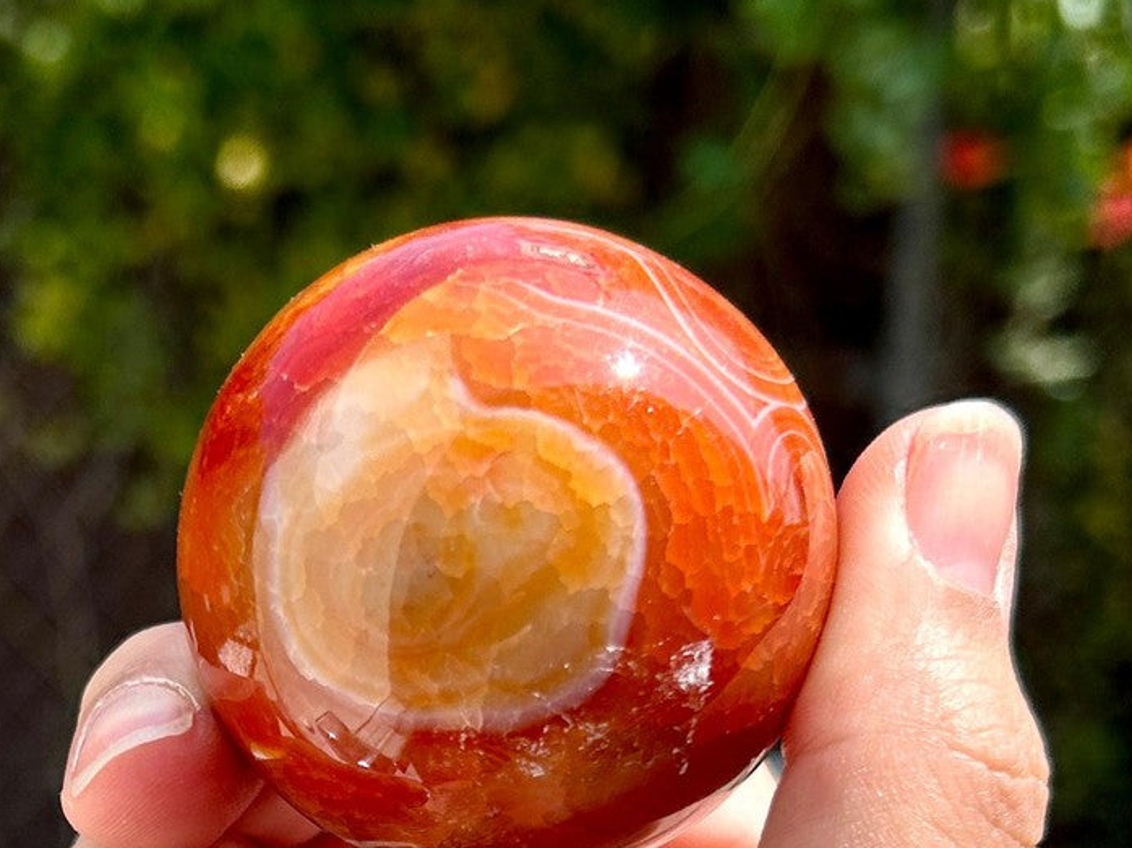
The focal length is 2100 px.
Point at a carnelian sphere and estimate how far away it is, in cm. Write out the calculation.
Pixel: (505, 550)
Endpoints: (334, 832), (675, 268)
Size in pixels = √((675 - 334)² + (832 - 268)²) = 659 px
Real size ≈ 5.8 cm
Distance from the camera = focal length × real size / size in pixels = 2100 × 5.8 / 659 = 18.5 cm
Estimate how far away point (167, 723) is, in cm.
20.8
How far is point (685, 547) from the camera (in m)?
0.18
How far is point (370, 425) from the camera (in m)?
0.18
